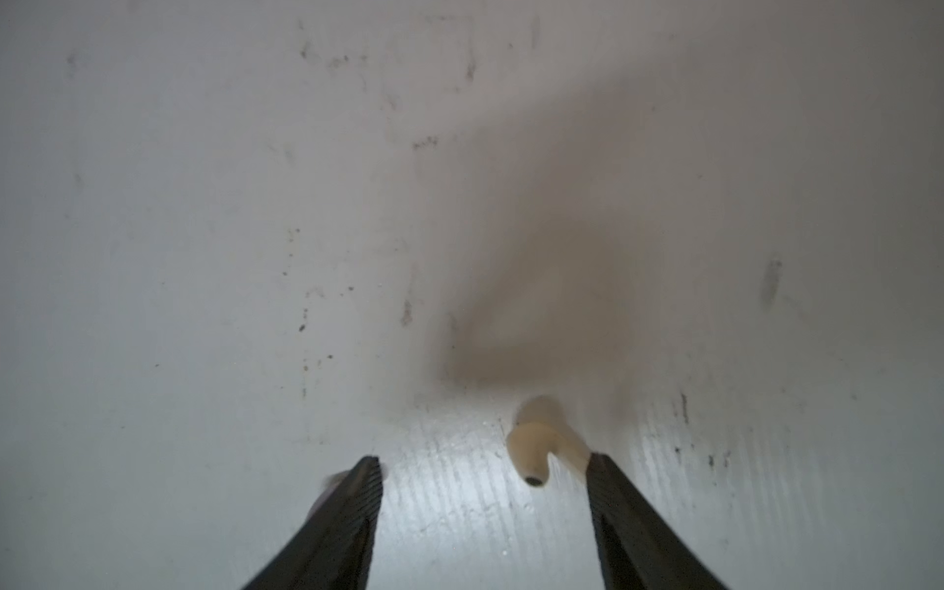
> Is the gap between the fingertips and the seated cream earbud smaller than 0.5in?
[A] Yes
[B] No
B
